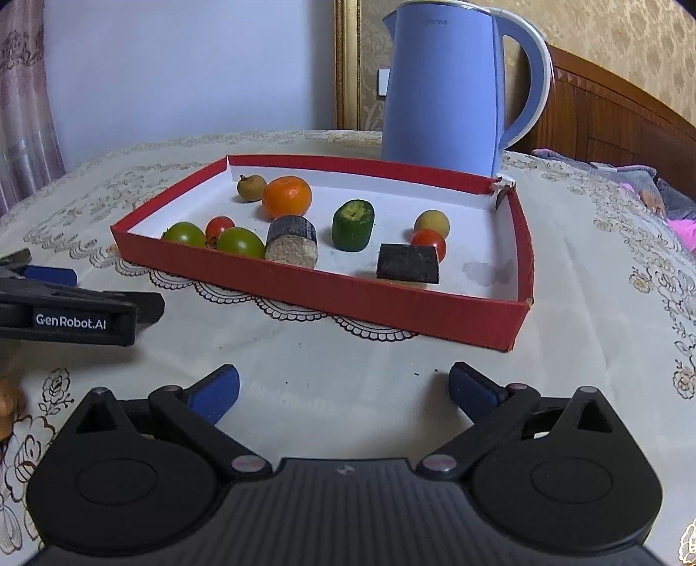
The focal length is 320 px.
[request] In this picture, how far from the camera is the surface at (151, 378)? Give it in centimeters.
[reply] 15.0cm
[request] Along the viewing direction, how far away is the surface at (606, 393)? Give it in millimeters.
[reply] 133mm
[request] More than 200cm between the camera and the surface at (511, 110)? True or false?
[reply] False
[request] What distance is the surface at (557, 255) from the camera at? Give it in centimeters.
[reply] 24.2cm
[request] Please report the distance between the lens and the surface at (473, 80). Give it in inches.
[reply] 11.0in
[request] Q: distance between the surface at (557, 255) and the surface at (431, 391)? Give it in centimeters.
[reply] 19.1cm
